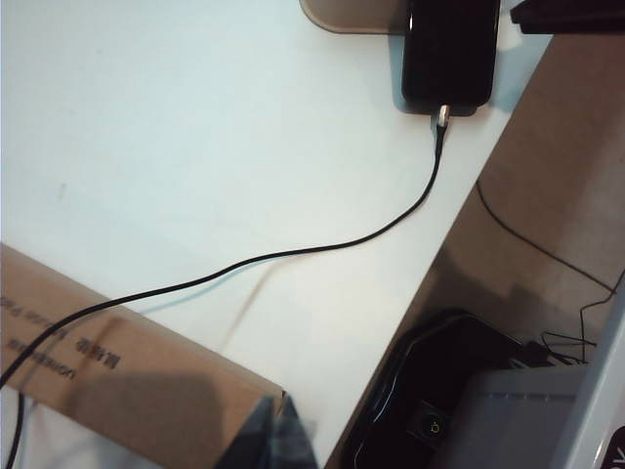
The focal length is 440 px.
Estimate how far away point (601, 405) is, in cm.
37.2
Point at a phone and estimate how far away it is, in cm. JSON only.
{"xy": [450, 43], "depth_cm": 38.6}
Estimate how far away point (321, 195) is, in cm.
38.6
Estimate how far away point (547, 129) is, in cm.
124.0
